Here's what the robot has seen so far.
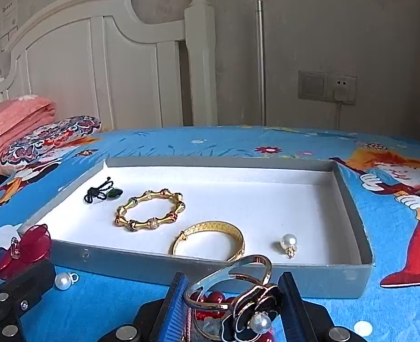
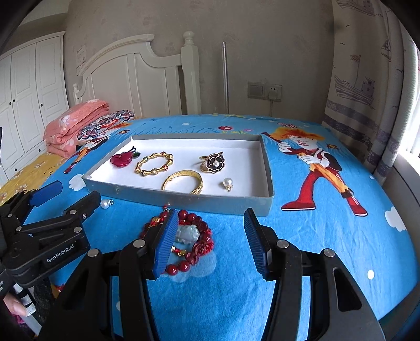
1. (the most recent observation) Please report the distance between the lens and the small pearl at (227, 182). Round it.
22 cm.
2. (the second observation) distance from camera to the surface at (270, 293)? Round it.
Maybe 11 cm.
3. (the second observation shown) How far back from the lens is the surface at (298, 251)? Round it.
It's about 6 cm away.
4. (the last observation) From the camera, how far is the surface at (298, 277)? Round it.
The camera is 5 cm from the surface at (298, 277).
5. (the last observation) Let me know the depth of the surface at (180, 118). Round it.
Roughly 51 cm.
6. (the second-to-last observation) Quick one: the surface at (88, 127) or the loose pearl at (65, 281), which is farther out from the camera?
My answer is the surface at (88, 127).
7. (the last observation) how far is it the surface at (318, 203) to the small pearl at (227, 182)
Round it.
roughly 14 cm
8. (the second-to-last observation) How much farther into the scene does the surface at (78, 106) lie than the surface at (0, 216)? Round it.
84 cm behind.
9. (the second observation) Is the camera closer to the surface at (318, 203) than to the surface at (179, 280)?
No.
